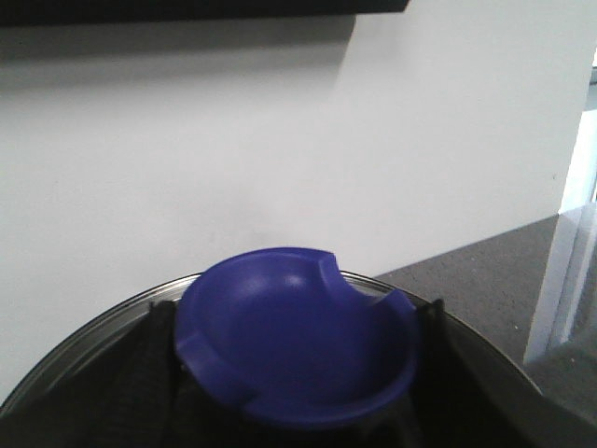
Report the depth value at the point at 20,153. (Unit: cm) 32.4 cm
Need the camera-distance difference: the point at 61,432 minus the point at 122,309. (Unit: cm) -14.0 cm
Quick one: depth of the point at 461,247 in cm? 60.8 cm
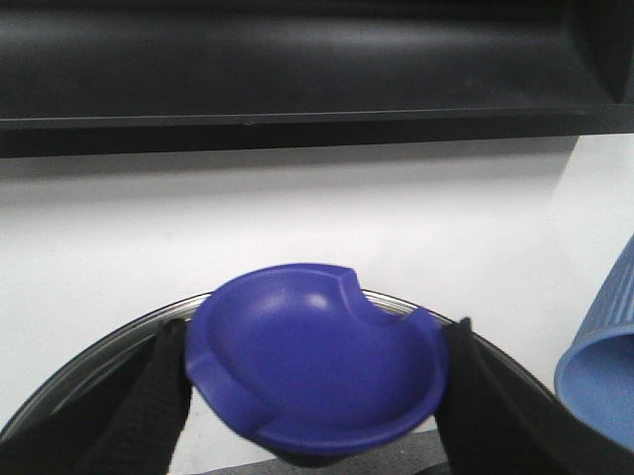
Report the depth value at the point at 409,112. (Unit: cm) 33.0 cm
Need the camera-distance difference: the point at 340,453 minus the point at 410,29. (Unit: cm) -26.4 cm
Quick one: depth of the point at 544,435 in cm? 6.9 cm
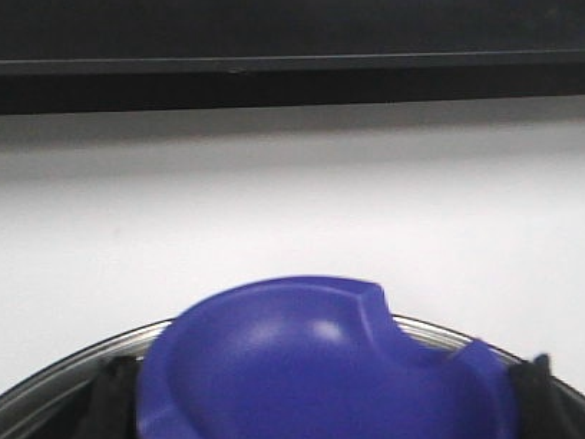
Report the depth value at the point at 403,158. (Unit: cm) 40.4 cm
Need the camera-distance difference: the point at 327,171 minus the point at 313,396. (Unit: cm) 27.8 cm
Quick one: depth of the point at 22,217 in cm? 37.1 cm
